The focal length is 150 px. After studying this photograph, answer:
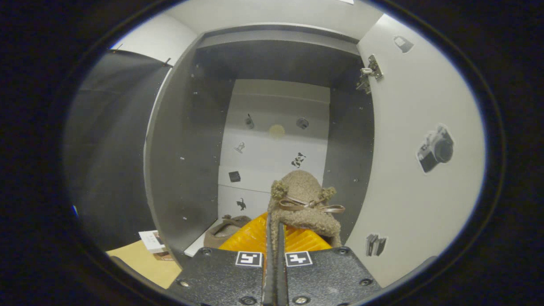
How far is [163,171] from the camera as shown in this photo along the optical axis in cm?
21.0

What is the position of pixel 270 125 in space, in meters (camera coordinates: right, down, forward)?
(-0.005, -0.101, 0.466)

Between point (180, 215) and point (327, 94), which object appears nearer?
point (180, 215)

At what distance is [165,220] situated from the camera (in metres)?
0.20

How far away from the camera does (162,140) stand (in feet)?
0.66

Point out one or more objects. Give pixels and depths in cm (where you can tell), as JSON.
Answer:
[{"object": "open shoe cabinet", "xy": [188, 141], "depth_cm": 28.1}, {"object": "cabinet door", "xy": [418, 150]}, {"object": "small box", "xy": [152, 241]}, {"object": "brown ribbon bow", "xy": [309, 204]}]

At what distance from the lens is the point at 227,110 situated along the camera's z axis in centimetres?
47.5

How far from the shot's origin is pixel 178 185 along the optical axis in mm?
255

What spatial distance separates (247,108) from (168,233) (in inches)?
18.68

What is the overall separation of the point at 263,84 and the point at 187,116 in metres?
0.32

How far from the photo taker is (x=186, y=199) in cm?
28.3

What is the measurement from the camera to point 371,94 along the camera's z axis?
18.5 cm

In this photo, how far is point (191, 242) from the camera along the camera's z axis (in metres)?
0.27

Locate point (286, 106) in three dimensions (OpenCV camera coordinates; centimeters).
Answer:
(5.0, -18.1, 46.6)

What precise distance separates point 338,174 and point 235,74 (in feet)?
1.57

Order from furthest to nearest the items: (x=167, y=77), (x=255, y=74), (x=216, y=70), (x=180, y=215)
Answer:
(x=255, y=74)
(x=216, y=70)
(x=180, y=215)
(x=167, y=77)

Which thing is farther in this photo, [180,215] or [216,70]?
[216,70]

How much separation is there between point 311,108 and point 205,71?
0.35m
